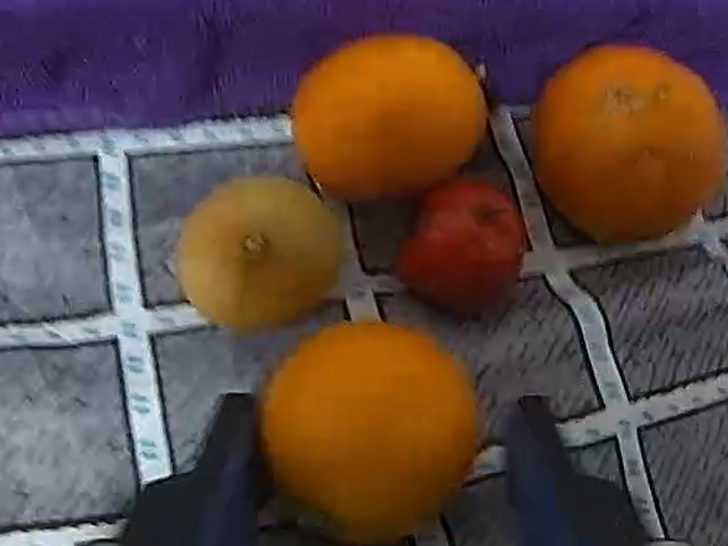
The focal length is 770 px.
In a y-up frame laid over the photo, is the y component of the offset vector from the yellow fruit at x=257, y=250 toward the orange at x=368, y=429 positive or negative?
Options: negative | positive
Answer: negative
Someone told to hand over the left one of the orange at x=368, y=429 and the yellow fruit at x=257, y=250, as seen in this photo, gives the orange at x=368, y=429. Was that wrong?
Options: no | yes
Answer: yes
